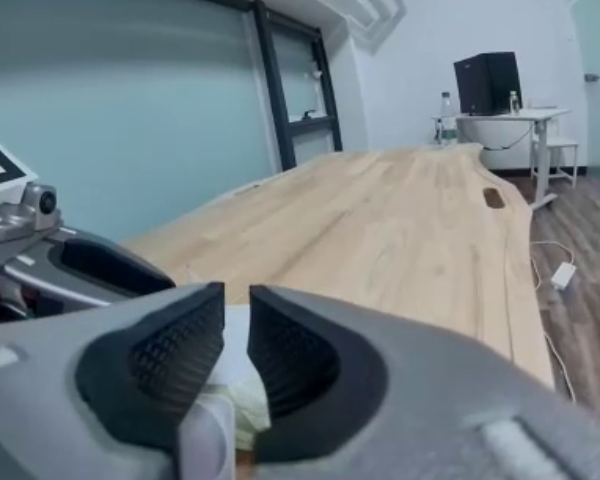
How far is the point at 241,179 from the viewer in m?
1.302

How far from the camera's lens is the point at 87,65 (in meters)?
0.478

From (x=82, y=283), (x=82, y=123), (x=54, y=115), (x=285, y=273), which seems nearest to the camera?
(x=82, y=283)

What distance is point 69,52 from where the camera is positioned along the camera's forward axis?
15.96 inches

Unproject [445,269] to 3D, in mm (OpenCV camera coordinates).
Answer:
(180, 42, 299)

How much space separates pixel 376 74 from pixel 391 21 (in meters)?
0.699

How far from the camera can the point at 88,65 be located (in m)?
0.482

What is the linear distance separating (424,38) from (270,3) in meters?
2.075

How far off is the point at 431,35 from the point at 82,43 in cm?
328.7

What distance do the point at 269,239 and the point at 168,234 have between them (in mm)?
255

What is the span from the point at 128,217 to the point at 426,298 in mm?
978

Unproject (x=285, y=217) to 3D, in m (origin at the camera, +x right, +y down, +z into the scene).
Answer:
(-0.032, -0.049, 0.526)

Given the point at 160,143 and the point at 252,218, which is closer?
the point at 252,218

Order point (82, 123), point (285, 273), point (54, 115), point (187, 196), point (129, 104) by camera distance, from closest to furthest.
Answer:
1. point (285, 273)
2. point (54, 115)
3. point (82, 123)
4. point (129, 104)
5. point (187, 196)

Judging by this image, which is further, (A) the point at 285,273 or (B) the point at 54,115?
(B) the point at 54,115

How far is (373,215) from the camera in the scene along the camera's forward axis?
0.473 m

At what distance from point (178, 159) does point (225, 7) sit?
3.363 feet

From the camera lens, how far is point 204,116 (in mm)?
1001

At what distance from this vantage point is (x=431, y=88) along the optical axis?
93.59 inches

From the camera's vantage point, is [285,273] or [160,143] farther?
[160,143]

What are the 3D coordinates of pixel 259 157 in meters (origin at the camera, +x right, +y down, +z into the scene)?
(-0.238, -0.509, 1.410)

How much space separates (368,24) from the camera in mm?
2228

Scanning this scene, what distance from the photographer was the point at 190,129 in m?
0.950
